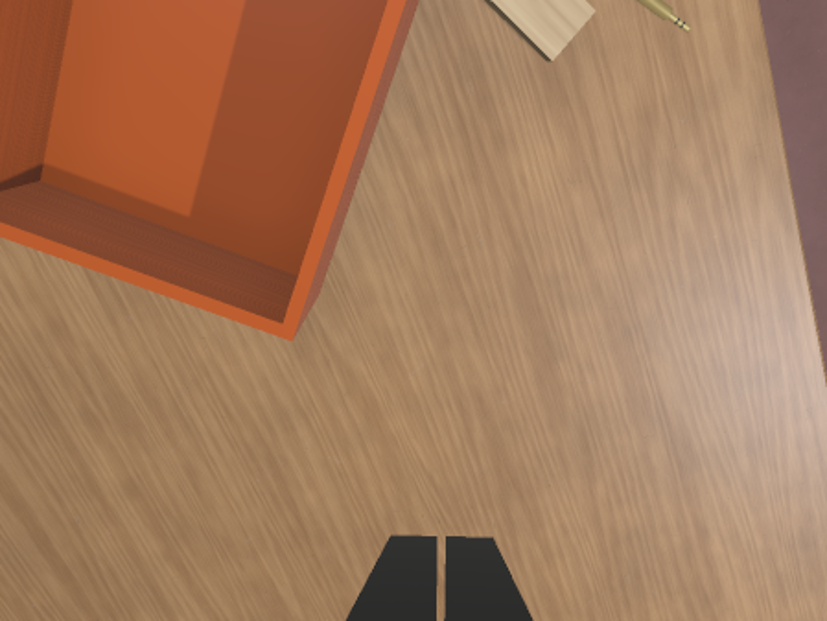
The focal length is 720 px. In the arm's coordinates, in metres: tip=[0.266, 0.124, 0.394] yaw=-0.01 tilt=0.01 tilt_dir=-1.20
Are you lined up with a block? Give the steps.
Block: at (538, 2)
Spot straight below the gripper: (445, 173)
Offset right in the image ≈ 0.045 m
Offset up in the image ≈ 0.088 m
Image right, in the arm's axes = (cos(yaw), sin(yaw)) = (cos(-0.01), sin(-0.01)) = (1.000, -0.010)
Image up, in the arm's axes = (-sin(yaw), cos(yaw)) = (0.010, 1.000)
Move = offset right · image right + offset up · image up = 0.045 · (1.000, -0.010) + 0.088 · (0.010, 1.000) = (0.046, 0.088) m
Goal = tip + move = (0.266, 0.124) + (0.046, 0.088) = (0.312, 0.212) m
Distance to move = √(0.046² + 0.088²) = 0.099 m
Lined up (within 0.02 m)? 0.099 ≥ 0.02, so no
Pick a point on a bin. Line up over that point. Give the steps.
Bin: at (179, 91)
Spot straight below the gripper: (445, 173)
Offset right in the image ≈ -0.150 m
Offset up in the image ≈ 0.043 m
Image right, in the arm's axes = (cos(yaw), sin(yaw)) = (cos(-0.01), sin(-0.01)) = (1.000, -0.010)
Image up, in the arm's axes = (-sin(yaw), cos(yaw)) = (0.010, 1.000)
Move = offset right · image right + offset up · image up = -0.150 · (1.000, -0.010) + 0.043 · (0.010, 1.000) = (-0.150, 0.044) m
Goal = tip + move = (0.266, 0.124) + (-0.150, 0.044) = (0.116, 0.168) m
Distance to move = √((-0.150)² + 0.044²) = 0.156 m
Already lined up (within 0.02 m)? 0.156 ≥ 0.02, so no
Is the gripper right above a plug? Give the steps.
Plug: at (654, 4)
Spot straight below the gripper: (445, 173)
Offset right in the image ≈ 0.108 m
Offset up in the image ≈ 0.089 m
Image right, in the arm's axes = (cos(yaw), sin(yaw)) = (cos(-0.01), sin(-0.01)) = (1.000, -0.010)
Image up, in the arm's axes = (-sin(yaw), cos(yaw)) = (0.010, 1.000)
Move = offset right · image right + offset up · image up = 0.108 · (1.000, -0.010) + 0.089 · (0.010, 1.000) = (0.109, 0.088) m
Goal = tip + move = (0.266, 0.124) + (0.109, 0.088) = (0.375, 0.212) m
Distance to move = √(0.109² + 0.088²) = 0.140 m
Lined up (within 0.02 m)? 0.140 ≥ 0.02, so no
